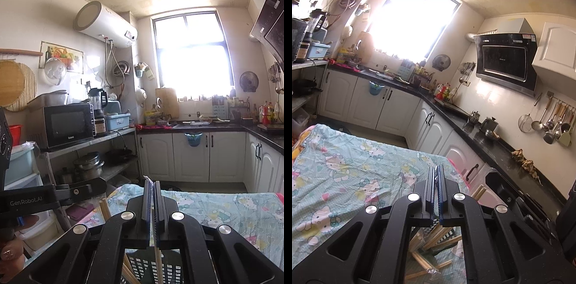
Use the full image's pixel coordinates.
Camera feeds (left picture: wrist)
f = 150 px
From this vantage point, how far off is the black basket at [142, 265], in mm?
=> 220
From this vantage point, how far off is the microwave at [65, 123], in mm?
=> 920
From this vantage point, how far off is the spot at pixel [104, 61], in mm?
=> 1808
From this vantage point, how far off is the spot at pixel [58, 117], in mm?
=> 869
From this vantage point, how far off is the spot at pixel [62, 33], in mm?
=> 1145
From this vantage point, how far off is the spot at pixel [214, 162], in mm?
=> 1522
